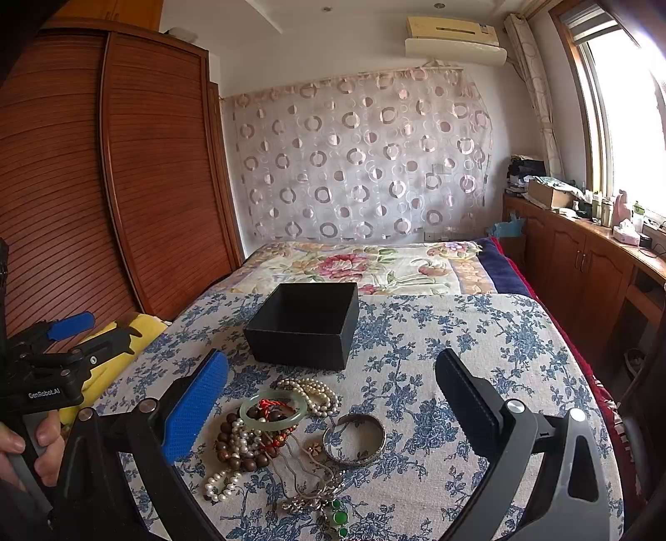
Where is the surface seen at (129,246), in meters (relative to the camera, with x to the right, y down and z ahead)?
(-0.781, -0.134, 0.759)

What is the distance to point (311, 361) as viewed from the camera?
30.3 centimetres

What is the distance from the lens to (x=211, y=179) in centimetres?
125.1

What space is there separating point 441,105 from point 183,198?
1991 mm

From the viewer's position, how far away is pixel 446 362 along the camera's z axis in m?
0.094

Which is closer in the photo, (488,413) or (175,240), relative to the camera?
(488,413)

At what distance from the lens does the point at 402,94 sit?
64.15 inches

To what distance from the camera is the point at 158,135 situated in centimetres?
81.7

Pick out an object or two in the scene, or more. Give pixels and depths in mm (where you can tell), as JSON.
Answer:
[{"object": "wooden wardrobe", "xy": [125, 175], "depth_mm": 688}, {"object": "floral quilt", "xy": [366, 266], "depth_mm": 1281}, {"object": "silver bangle", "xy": [354, 439]}, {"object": "pale jade bangle", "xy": [273, 410]}]

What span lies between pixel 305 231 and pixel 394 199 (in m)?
0.852

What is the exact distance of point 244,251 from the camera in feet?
8.113

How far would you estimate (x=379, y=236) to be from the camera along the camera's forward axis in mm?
2224

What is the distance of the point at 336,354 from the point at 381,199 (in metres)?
1.991

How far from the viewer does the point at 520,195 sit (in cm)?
157.9

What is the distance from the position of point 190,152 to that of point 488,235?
6.680 ft

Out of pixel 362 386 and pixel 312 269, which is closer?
pixel 362 386

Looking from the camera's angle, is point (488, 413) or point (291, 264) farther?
point (291, 264)

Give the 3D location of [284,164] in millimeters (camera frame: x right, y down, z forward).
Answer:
(-418, -1033, 2084)
